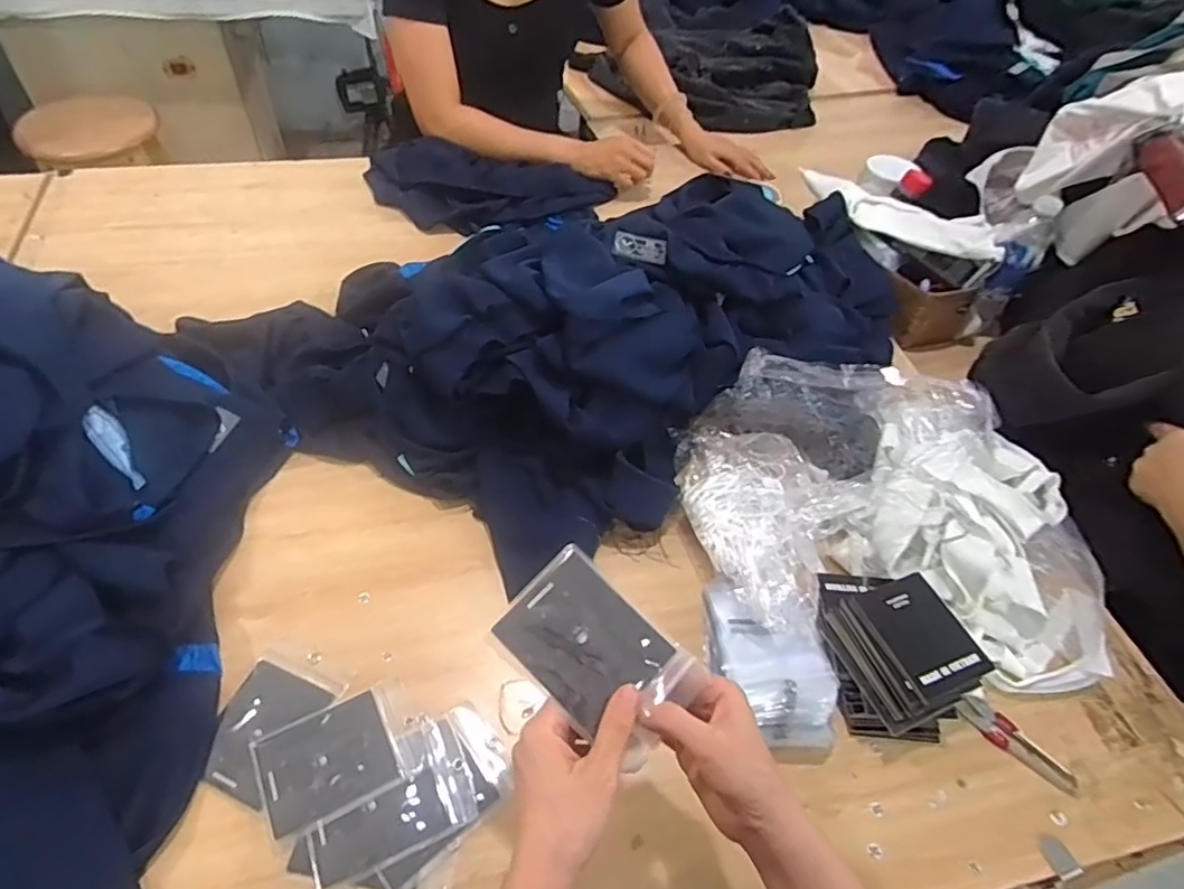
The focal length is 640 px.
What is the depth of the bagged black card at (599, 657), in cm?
42.1
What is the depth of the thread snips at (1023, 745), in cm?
56.4
